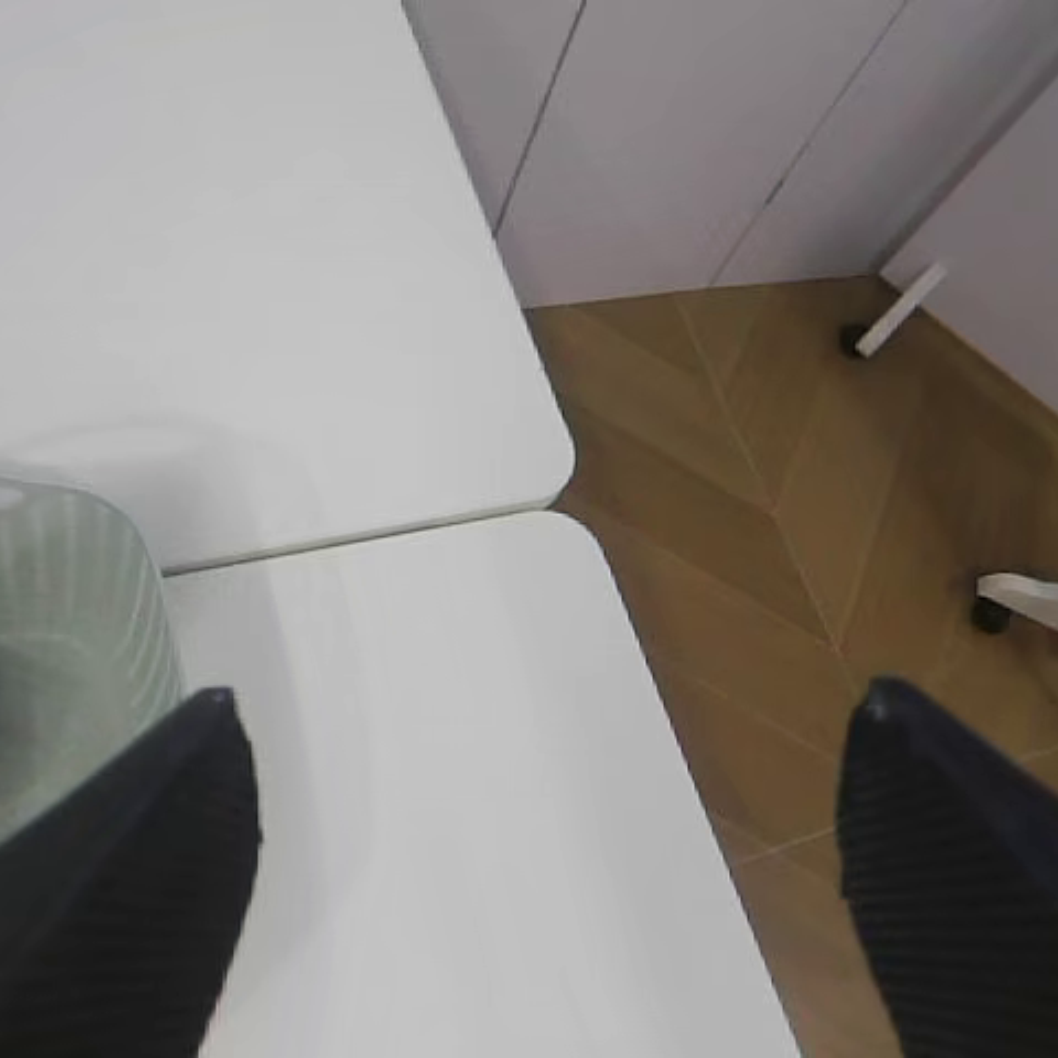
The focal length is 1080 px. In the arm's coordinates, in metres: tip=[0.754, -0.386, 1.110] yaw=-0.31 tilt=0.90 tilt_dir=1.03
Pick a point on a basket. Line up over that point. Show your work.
Basket: at (29, 578)
Going straight down, the gripper lands at: (279, 916)
Offset right in the image ≈ -0.104 m
Offset up in the image ≈ 0.114 m
Image right, in the arm's axes = (cos(yaw), sin(yaw)) = (cos(-0.31), sin(-0.31)) = (0.952, -0.305)
Image up, in the arm's axes = (-sin(yaw), cos(yaw)) = (0.305, 0.952)
Move = offset right × image right + offset up × image up = -0.104 × (0.952, -0.305) + 0.114 × (0.305, 0.952) = (-0.064, 0.140) m
Target = tip + move = (0.754, -0.386) + (-0.064, 0.140) = (0.690, -0.246) m
Length of the move = √((-0.064)² + 0.140²) = 0.154 m
Lined up to begin with (within 0.02 m)? 0.154 ≥ 0.02, so no
